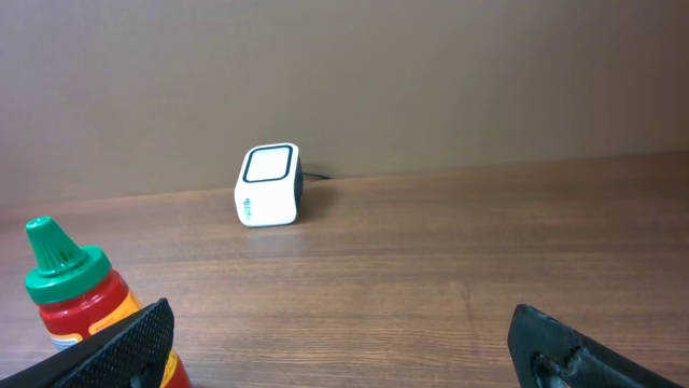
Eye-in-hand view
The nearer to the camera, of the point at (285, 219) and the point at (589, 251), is the point at (589, 251).
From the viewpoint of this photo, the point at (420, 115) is 57.8 centimeters away.
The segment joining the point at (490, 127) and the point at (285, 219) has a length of 36.4 centimeters.
